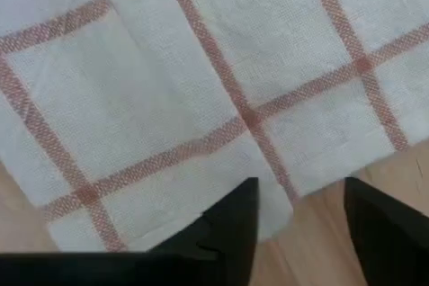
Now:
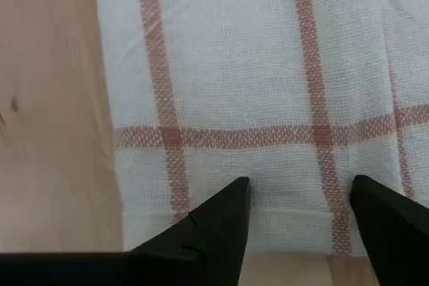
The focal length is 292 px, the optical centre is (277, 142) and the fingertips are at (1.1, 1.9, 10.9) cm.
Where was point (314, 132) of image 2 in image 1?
[185, 151]
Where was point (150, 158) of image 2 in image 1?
[76, 220]
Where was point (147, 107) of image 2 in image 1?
[56, 180]
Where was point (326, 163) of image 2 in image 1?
[204, 171]
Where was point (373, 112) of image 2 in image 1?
[223, 119]
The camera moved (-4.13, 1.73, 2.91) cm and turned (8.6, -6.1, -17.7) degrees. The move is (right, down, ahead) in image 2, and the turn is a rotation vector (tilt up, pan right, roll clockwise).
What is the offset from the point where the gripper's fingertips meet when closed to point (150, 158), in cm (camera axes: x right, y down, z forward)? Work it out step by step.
Match in image 1: (76, 220)
Lens distortion: small
Without the rotation = (76, 220) rotated by (-8.6, 6.1, 17.7) degrees = (93, 202)
Parallax in x = 93 - 150 = -57 px
Pixels from centre = 93 - 277 = -184 px
Depth = (focal length · move right - pixels from centre · move ahead) / parallax = (292 · (-4.13) - (-184) · 2.91) / (-57) = (-1205.96 - (-535.44)) / (-57) = -670.52 / (-57) = 11.8 cm
Right of the camera = (x - centre x) · depth / focal length = (150 - 277) · 11.8 / 292 = -5.1 cm
Down from the camera = (y - centre y) · depth / focal length = (158 - 142) · 11.8 / 292 = 0.6 cm
Offset = (right, down, depth) - fingertips = (-5.1, 0.6, 11.8) - (1.1, 1.9, 10.9) = (-6.2, -1.3, 0.9) cm
Between the fingers? no
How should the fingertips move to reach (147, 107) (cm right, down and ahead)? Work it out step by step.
Match in image 1: (56, 180)
Lens distortion: small
Without the rotation = (56, 180) rotated by (-8.6, 6.1, 17.7) degrees = (91, 159)
Parallax in x = 91 - 147 = -56 px
Pixels from centre = 91 - 277 = -186 px
Depth = (focal length · move right - pixels from centre · move ahead) / parallax = (292 · (-4.13) - (-186) · 2.91) / (-56) = (-1205.96 - (-541.26)) / (-56) = -664.7 / (-56) = 11.9 cm
Right of the camera = (x - centre x) · depth / focal length = (147 - 277) · 11.9 / 292 = -5.3 cm
Down from the camera = (y - centre y) · depth / focal length = (107 - 142) · 11.9 / 292 = -1.4 cm
Offset = (right, down, depth) - fingertips = (-5.3, -1.4, 11.9) - (1.1, 1.9, 10.9) = (-6.4, -3.3, 1.0) cm
Between the fingers? no
